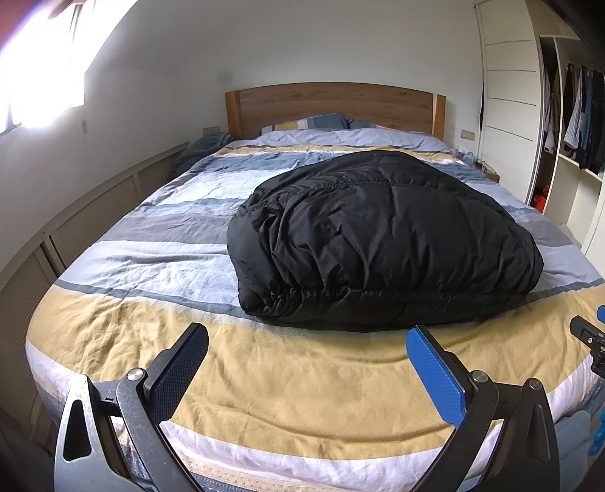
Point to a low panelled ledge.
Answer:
(83, 223)

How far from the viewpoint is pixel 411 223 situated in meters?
0.27

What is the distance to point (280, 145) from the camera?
4.696ft

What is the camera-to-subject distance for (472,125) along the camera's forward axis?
5.049 ft

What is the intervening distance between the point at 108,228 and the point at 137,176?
17.24 inches

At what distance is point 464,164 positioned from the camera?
1113mm

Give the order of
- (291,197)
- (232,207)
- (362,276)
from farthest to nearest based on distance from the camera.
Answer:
(232,207)
(291,197)
(362,276)

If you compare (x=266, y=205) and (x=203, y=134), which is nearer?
(x=266, y=205)

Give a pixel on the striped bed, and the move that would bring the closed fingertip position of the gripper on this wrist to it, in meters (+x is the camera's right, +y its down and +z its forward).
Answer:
[125, 326], offset (-0.308, 0.081, 0.163)

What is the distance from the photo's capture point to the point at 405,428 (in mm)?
184

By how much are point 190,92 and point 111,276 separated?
6.543 feet

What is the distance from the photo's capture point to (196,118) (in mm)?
1666

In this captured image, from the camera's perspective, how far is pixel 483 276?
245 millimetres

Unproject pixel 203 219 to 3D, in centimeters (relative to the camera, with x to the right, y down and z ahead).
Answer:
(-27.6, -10.1, 57.0)

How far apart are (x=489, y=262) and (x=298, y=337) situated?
28.3 cm

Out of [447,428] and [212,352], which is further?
[212,352]

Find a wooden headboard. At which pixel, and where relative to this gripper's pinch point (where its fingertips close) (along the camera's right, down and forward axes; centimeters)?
(333, 106), offset (20.9, -124.6, 145.2)

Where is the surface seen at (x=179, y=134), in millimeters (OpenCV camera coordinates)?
(-1140, -1095, 1645)

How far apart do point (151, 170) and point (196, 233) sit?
4.545 feet

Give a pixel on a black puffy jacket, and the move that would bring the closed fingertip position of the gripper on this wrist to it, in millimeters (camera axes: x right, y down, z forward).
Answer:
(382, 242), offset (86, -52, 127)

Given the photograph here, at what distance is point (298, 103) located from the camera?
158.1 centimetres
